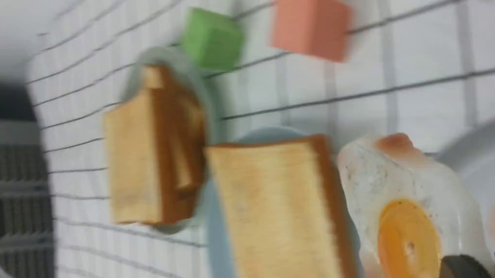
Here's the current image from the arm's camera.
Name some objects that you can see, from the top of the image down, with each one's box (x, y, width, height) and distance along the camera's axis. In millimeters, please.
red block: [273, 0, 78, 62], 263 mm
green block: [182, 8, 62, 62], 340 mm
green bowl: [120, 47, 105, 187], 399 mm
bread slice: [104, 89, 71, 135], 391 mm

